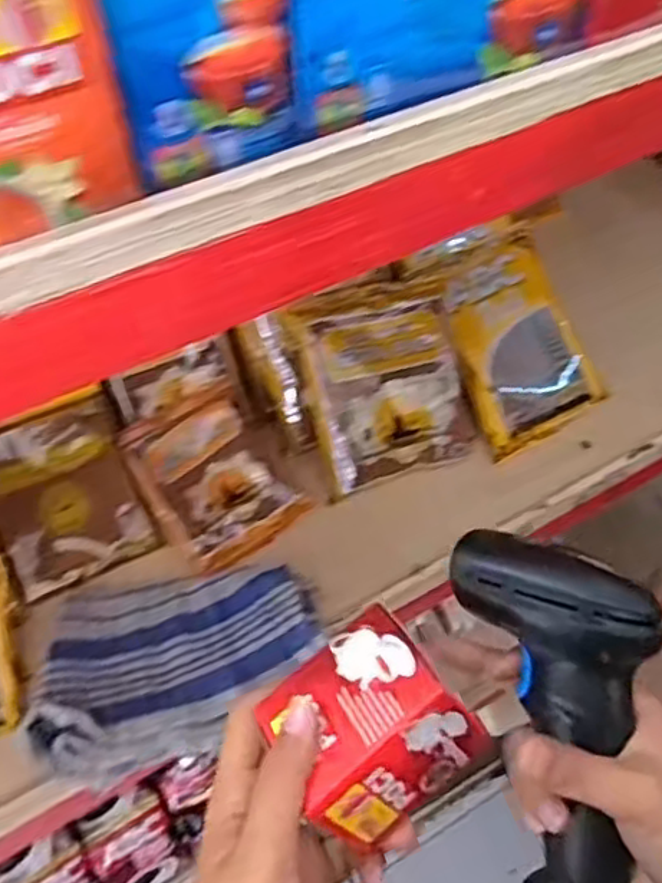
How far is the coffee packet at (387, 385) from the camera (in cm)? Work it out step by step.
Opposite edges: (358, 308), (408, 470)
Actual size ≈ 13.9 cm
Size in pixels = √((408 - 358)² + (470 - 308)²) = 170 px
Focal length ≈ 830 px
Distance from the camera = focal length × actual size / size in pixels = 830 × 13.9 / 170 = 67.9 cm
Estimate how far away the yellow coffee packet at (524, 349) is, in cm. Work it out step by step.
Opposite edges: (467, 260), (553, 432)
Actual size ≈ 16.9 cm
Size in pixels = √((553 - 467)² + (432 - 260)²) = 192 px
Distance from the camera = focal length × actual size / size in pixels = 830 × 16.9 / 192 = 73.1 cm
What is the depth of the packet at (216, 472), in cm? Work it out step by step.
Opposite edges: (164, 419), (262, 547)
Actual size ≈ 13.1 cm
Size in pixels = √((262 - 164)² + (547 - 419)²) = 161 px
Distance from the camera = focal length × actual size / size in pixels = 830 × 13.1 / 161 = 67.5 cm
